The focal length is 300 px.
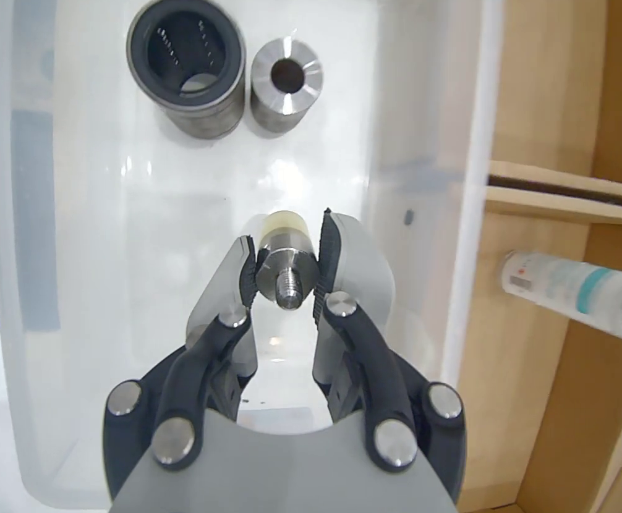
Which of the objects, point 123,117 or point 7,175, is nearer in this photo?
point 7,175

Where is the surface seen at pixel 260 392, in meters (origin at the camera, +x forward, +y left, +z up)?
(0.239, 0.041, -0.108)

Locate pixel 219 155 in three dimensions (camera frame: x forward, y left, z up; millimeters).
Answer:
(196, 63, 69)

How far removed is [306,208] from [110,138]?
0.138 m

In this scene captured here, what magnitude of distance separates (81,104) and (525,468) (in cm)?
52.1

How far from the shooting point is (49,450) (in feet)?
0.404

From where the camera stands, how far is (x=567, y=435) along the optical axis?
0.283 metres

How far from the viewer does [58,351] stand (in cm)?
20.1

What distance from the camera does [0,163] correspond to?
0.093 metres

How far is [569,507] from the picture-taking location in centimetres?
27.3

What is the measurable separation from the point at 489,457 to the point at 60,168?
448 millimetres

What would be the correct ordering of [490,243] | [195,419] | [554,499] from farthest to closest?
[554,499], [490,243], [195,419]

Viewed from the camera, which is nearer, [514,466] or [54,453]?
[54,453]

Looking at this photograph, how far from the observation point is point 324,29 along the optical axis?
0.192 metres

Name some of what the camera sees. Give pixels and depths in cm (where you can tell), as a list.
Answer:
- smaller steel bushing (285,86): 15.9 cm
- threaded stud (285,268)
- clear plastic bin (24,295)
- dark hollow cylinder (185,78): 17.7 cm

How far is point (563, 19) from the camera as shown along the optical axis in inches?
8.68

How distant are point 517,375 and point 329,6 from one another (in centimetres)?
35.5

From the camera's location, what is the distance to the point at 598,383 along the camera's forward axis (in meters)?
0.261
